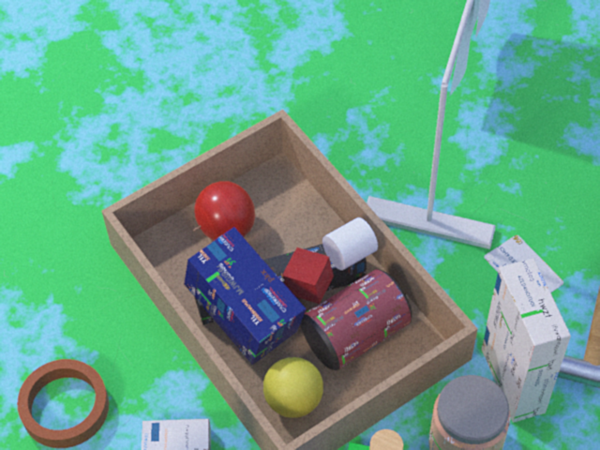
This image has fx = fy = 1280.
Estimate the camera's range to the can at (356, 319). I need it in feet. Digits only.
4.7

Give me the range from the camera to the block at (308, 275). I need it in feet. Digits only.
4.7

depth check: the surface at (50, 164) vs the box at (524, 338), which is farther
surface at (50, 164)

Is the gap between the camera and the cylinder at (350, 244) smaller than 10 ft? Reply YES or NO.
YES

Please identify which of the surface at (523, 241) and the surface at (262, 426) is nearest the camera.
surface at (262, 426)

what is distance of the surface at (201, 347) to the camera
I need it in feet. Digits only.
4.6

